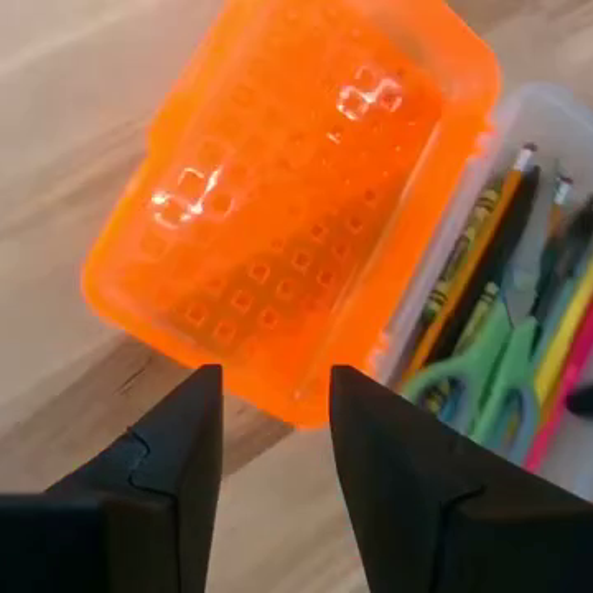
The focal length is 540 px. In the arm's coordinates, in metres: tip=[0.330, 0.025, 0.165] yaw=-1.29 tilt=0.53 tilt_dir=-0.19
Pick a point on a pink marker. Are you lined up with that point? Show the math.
Pink marker: pixel (574, 371)
Spot straight below the gripper: (172, 375)
Offset right in the image ~ 0.225 m
Offset up in the image ~ 0.001 m
Image right, in the arm's axes = (cos(yaw), sin(yaw)) = (cos(-1.29), sin(-1.29)) = (0.277, -0.961)
Image up, in the arm's axes = (-sin(yaw), cos(yaw)) = (0.961, 0.277)
Move = offset right * image right + offset up * image up = 0.225 * (0.277, -0.961) + 0.001 * (0.961, 0.277) = (0.063, -0.216) m
Goal = tip + move = (0.330, 0.025) + (0.063, -0.216) = (0.393, -0.191) m
Distance to move = sqrt(0.063**2 + (-0.216)**2) = 0.225 m
Lined up (within 0.02 m)? 0.225 >= 0.02, so no
